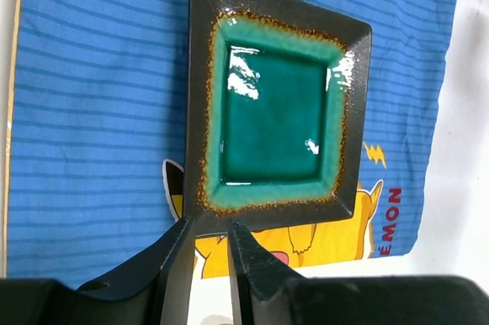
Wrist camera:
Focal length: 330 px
Which direction and how far sideways to align the fingertips with the square plate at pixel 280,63?
1. left 6.1 cm 2. right 6.1 cm
2
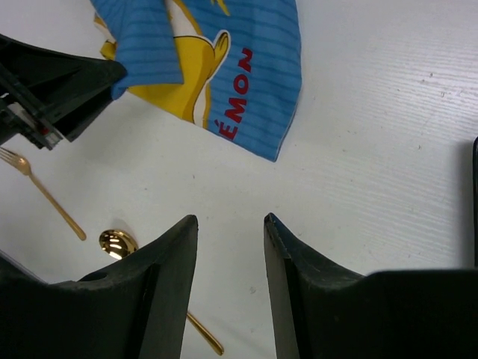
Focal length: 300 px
Which direction and how far sideways to align the fingertips with the gold spoon at pixel 118,243?
1. right 14.7 cm 2. left 14.7 cm
2
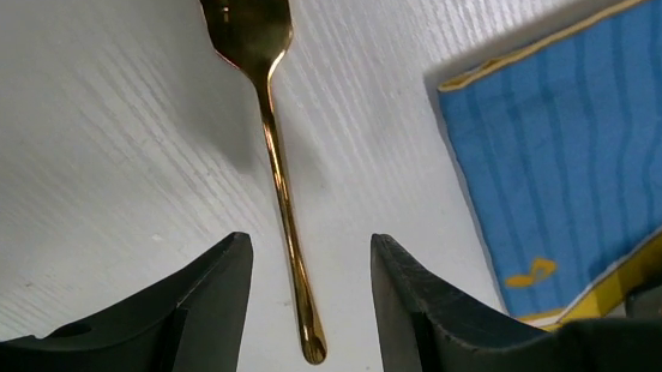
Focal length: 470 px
Which direction and how far sideways to align the fingertips with the gold fork?
left 1.5 cm
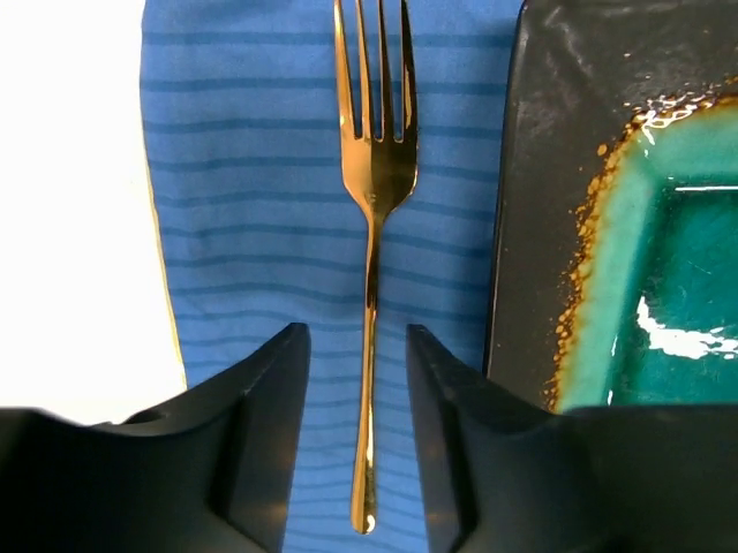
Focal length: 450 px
Which direction and how far sideways to align the fingertips with the square plate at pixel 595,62?
1. right 5.4 cm 2. left 5.4 cm
1
